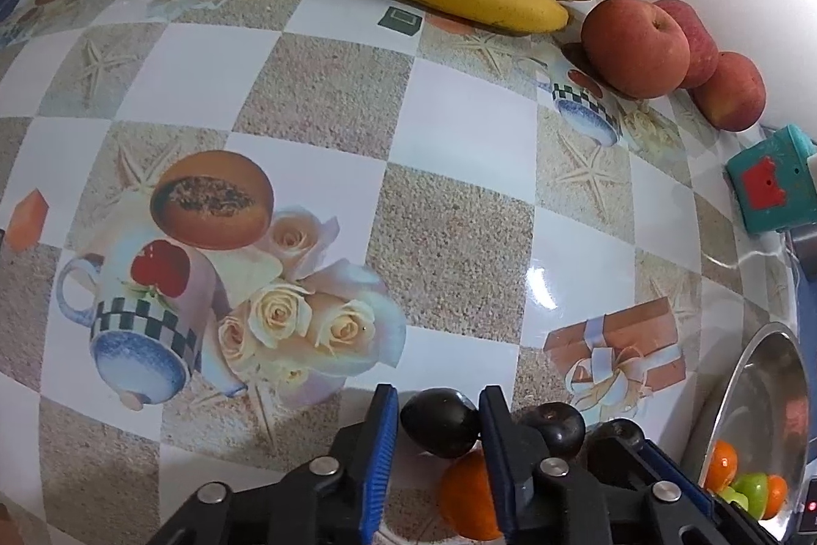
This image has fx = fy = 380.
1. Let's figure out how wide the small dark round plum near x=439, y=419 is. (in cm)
2.5 centimeters
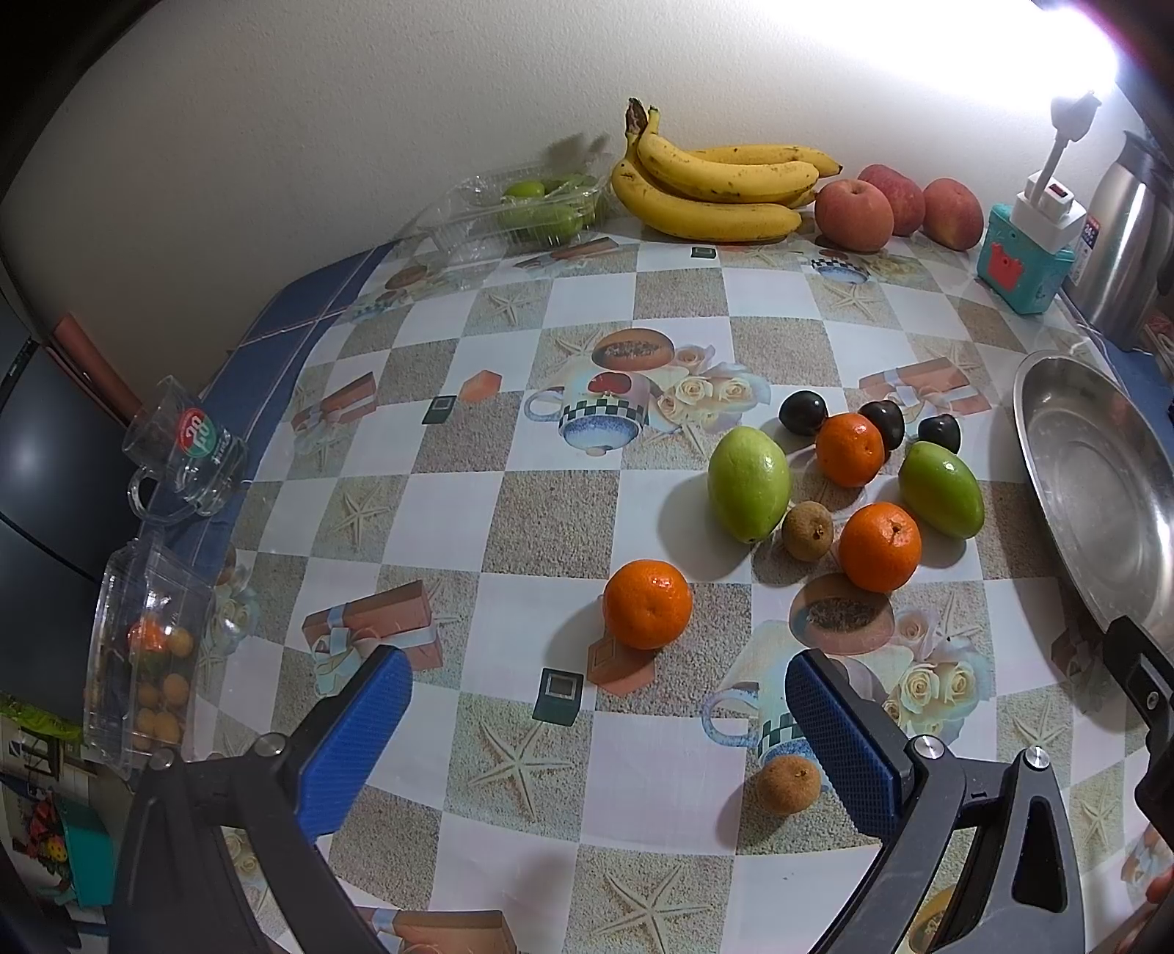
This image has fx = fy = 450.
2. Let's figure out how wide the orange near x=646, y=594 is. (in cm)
3.5 centimeters
